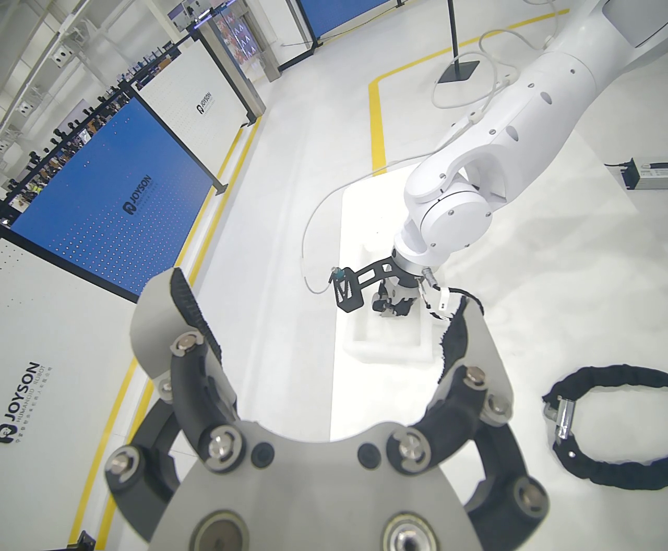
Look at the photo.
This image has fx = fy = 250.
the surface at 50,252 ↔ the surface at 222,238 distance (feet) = 3.8
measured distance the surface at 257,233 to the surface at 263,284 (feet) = 1.8
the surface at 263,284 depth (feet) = 5.5
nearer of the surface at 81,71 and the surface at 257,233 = surface at 257,233
